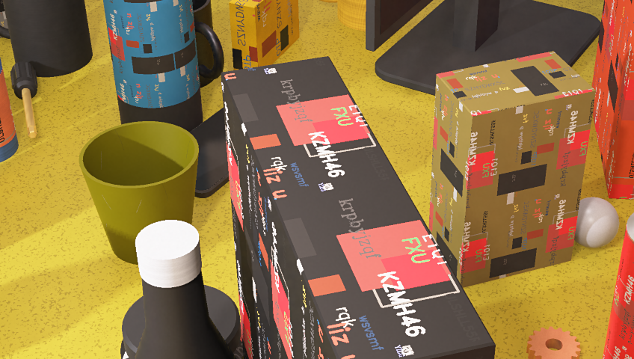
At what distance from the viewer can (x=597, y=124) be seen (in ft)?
3.29

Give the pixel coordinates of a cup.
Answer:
(140, 165)

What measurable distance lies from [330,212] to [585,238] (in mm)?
474

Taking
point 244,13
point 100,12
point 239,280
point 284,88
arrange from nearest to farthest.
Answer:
point 284,88 → point 239,280 → point 244,13 → point 100,12

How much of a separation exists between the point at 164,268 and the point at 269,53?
61.8 cm

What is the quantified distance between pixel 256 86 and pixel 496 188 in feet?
1.08

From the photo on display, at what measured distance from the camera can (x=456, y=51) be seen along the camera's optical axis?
1.12 meters

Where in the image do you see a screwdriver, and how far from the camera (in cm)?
[25,91], 106.1 cm

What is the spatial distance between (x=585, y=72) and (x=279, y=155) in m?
0.70

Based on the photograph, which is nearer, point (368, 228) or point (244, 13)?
point (368, 228)

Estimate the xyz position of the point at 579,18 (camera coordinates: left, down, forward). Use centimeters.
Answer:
(-27.7, -17.0, 117.3)

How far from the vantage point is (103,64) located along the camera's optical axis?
3.715 ft

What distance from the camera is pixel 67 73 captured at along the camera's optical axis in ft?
3.67

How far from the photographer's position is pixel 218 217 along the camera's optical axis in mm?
921

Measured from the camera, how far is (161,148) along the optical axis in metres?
0.89

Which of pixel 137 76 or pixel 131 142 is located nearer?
pixel 131 142

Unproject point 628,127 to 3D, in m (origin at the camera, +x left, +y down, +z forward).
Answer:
(-0.248, -0.041, 0.889)

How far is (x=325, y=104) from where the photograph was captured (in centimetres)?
49.6

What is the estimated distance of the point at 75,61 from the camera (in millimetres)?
1118
